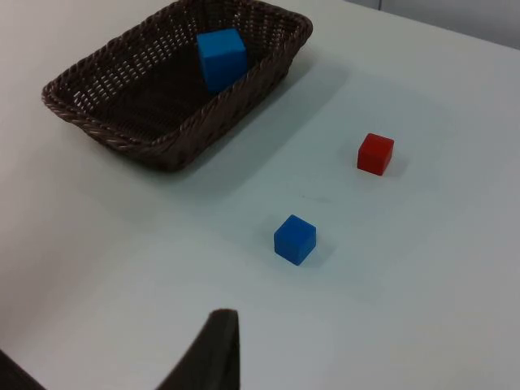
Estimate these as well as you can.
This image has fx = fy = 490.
Ignore everything else; how wide is the red block at (x=375, y=153) in millimetres?

Approximately 35 mm.

Need depth of the basket from the camera. In millimetres, please.

Approximately 607 mm.

Depth-wise, the red block at (x=375, y=153) or the small blue block at (x=294, y=239): which comes first?

The small blue block.

